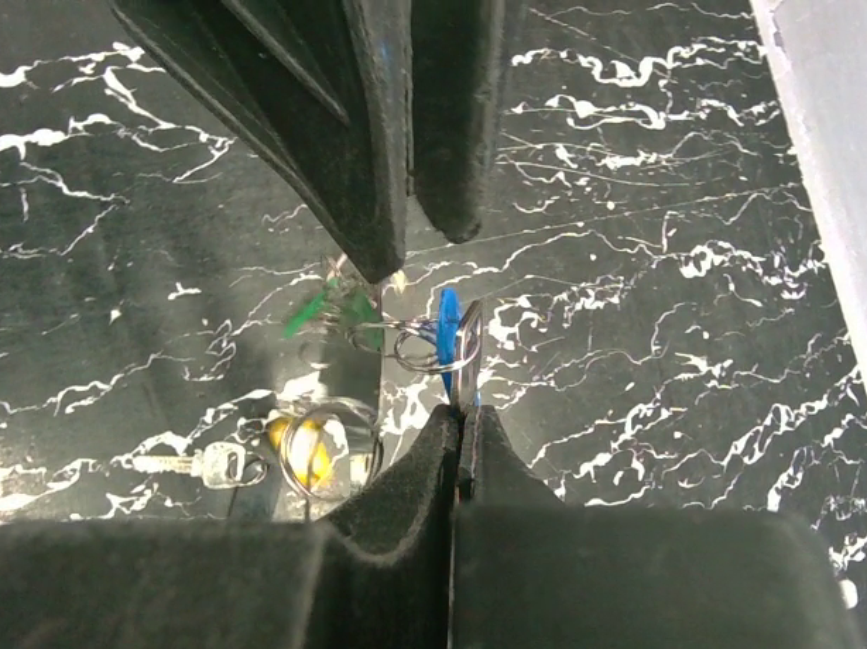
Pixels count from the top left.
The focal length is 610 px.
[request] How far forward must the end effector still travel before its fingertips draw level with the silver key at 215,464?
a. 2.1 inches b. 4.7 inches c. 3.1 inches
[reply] c.
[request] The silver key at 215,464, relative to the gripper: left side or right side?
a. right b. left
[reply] b.
